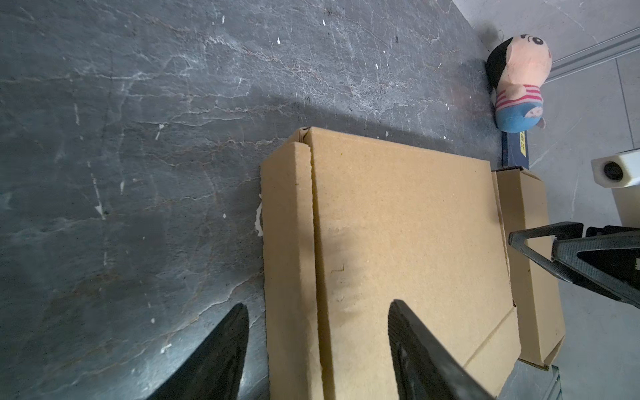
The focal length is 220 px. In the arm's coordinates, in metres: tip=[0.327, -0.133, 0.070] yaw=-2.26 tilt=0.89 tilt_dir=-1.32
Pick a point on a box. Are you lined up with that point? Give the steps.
Box: at (383, 227)
Going straight down, the gripper lands at: (305, 313)
Offset right in the image ~ 0.054 m
Offset up in the image ~ 0.038 m
Image right, in the arm's axes = (cos(yaw), sin(yaw)) = (cos(-2.26), sin(-2.26)) = (-0.636, -0.772)
Image up, in the arm's axes = (-sin(yaw), cos(yaw)) = (0.772, -0.636)
Move = offset right * image right + offset up * image up = 0.054 * (-0.636, -0.772) + 0.038 * (0.772, -0.636) = (-0.005, -0.066) m
Target = tip + move = (0.327, -0.133) + (-0.005, -0.066) = (0.322, -0.199) m
Distance to move = sqrt((-0.005)**2 + (-0.066)**2) = 0.066 m
Lined up (within 0.02 m)? 0.066 >= 0.02, so no
